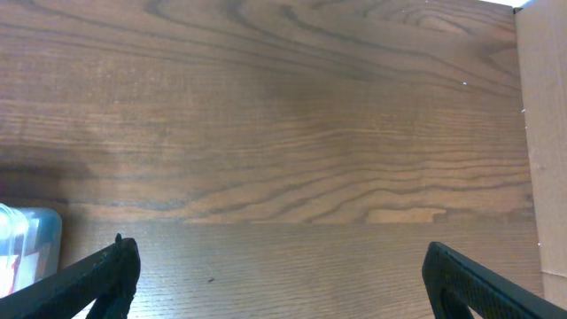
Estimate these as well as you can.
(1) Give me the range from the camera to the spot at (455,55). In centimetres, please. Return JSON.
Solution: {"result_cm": 44.0}
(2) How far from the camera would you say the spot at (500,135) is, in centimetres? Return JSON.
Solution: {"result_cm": 43.9}
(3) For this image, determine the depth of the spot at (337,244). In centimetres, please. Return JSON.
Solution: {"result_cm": 35.9}
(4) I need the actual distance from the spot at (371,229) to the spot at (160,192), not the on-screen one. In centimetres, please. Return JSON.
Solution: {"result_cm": 26.3}
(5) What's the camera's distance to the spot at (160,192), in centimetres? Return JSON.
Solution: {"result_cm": 32.2}
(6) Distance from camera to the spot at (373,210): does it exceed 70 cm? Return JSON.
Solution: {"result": false}
